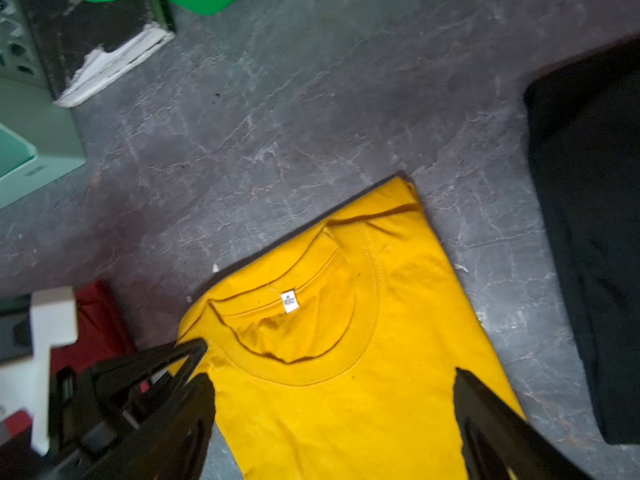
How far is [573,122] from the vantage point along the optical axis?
0.503 ft

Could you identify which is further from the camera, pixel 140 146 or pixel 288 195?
pixel 140 146

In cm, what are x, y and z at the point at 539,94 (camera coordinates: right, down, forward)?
(14.0, -8.6, 16.5)

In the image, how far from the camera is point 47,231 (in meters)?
0.35

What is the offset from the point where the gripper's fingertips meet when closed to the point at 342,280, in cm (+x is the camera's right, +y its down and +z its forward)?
(1.6, -1.7, 13.7)

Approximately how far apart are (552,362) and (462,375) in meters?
0.17

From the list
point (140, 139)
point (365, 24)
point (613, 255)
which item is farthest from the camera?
point (140, 139)

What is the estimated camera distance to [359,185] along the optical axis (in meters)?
0.22

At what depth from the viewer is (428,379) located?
22.1cm

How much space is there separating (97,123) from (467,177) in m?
0.37

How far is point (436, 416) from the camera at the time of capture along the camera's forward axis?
0.731 ft

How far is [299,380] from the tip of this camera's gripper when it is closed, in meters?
0.18

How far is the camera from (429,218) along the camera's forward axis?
0.21 m

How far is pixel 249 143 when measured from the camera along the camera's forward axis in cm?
24.6

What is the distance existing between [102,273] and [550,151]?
443mm

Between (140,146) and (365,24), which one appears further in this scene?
(140,146)

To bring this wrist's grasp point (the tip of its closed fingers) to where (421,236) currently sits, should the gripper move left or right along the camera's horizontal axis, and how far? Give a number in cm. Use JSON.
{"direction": "right", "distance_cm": 7.3}

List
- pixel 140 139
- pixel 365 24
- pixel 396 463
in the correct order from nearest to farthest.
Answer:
pixel 365 24 → pixel 396 463 → pixel 140 139

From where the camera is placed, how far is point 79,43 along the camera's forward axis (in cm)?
26.3

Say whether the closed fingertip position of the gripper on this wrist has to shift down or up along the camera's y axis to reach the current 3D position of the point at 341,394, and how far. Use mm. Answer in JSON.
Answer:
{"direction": "down", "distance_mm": 82}

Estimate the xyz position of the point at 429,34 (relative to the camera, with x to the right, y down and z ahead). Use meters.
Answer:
(0.079, -0.138, 0.189)

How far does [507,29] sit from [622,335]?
20.2 centimetres

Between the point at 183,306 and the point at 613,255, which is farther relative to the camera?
the point at 183,306

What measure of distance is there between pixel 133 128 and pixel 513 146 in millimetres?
346

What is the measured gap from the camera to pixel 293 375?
261mm

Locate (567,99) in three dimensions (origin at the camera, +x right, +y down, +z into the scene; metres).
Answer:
(0.153, -0.081, 0.160)

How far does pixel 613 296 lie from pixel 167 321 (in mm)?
389
